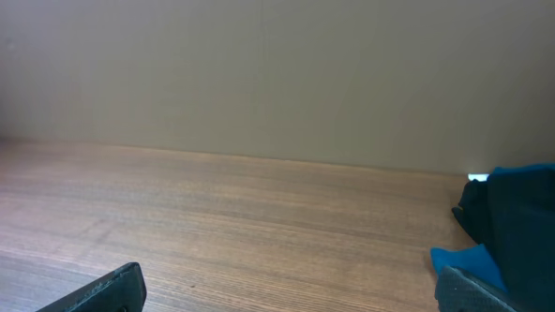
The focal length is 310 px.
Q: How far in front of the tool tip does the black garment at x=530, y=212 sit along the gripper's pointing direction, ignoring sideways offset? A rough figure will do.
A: About 26 centimetres
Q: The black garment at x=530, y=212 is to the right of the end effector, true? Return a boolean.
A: True
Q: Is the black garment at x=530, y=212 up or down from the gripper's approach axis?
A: Down
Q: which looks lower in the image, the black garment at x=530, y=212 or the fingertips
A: The fingertips
